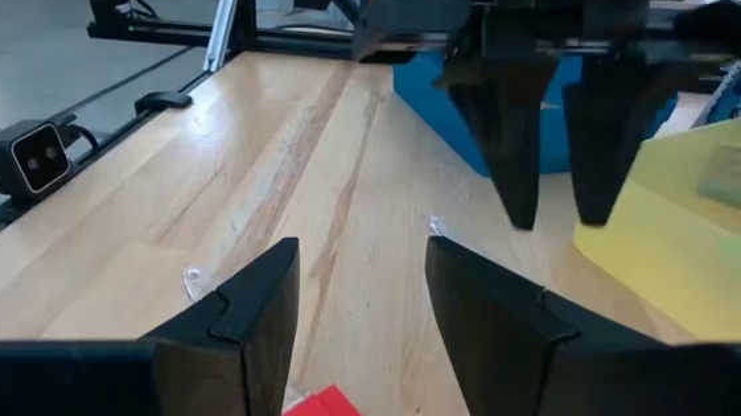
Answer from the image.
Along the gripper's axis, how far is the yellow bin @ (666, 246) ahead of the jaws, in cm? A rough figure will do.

12 cm or so.

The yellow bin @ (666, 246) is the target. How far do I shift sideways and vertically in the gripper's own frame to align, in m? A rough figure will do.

It's 0.19 m to the right and 0.07 m down in the gripper's frame.

